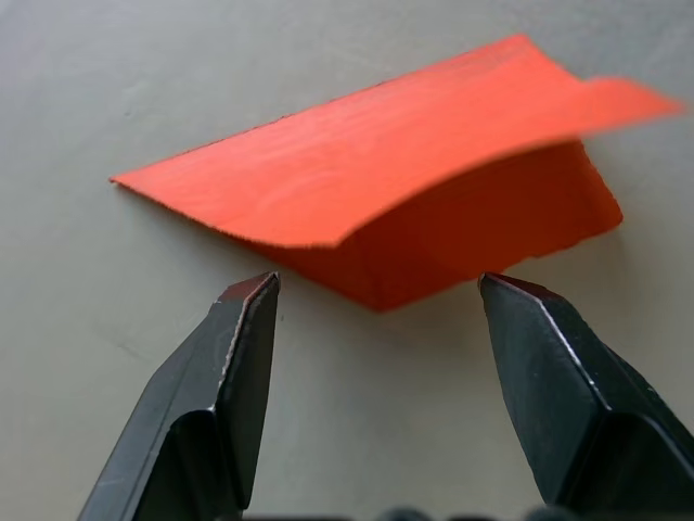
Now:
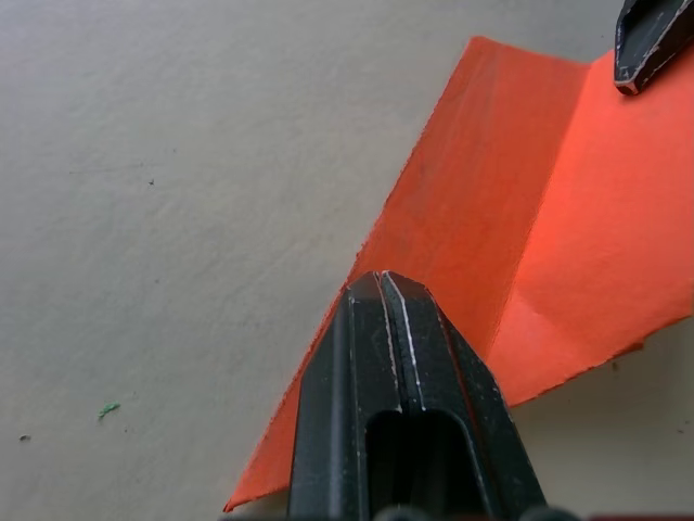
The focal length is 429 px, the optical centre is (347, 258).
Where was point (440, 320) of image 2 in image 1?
on the gripper
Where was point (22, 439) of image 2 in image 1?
out of view
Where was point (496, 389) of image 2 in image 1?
on the gripper
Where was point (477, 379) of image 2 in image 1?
on the gripper
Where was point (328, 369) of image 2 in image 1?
on the gripper
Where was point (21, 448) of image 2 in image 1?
out of view
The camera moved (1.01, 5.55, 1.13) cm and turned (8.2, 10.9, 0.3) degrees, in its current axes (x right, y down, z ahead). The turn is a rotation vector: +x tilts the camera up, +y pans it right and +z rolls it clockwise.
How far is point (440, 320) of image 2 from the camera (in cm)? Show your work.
In image 1: it moves with the camera, so can't triangulate
Estimated depth ≈ 7.2 cm
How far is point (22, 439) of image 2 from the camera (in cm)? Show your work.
In image 1: out of view, so can't triangulate
Estimated depth ≈ 8.4 cm
